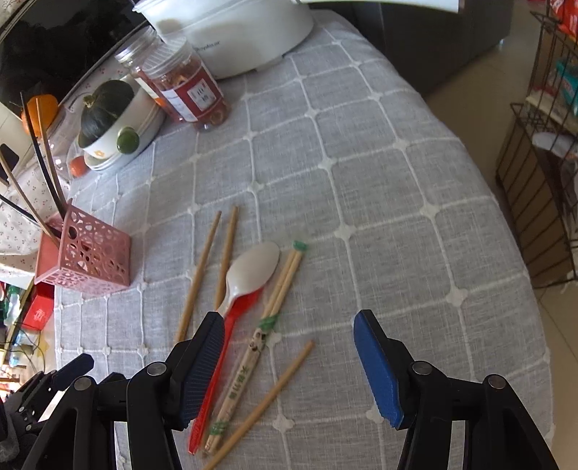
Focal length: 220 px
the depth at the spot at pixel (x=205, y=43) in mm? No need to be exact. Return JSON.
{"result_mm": 259}

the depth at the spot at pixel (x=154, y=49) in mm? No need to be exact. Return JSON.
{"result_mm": 225}

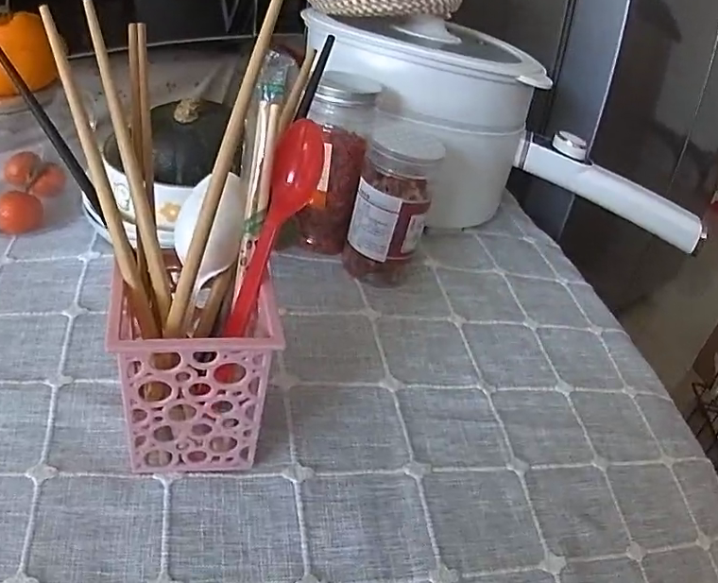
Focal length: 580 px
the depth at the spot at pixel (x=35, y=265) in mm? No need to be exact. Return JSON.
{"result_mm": 415}

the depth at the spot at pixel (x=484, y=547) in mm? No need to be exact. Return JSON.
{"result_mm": 301}

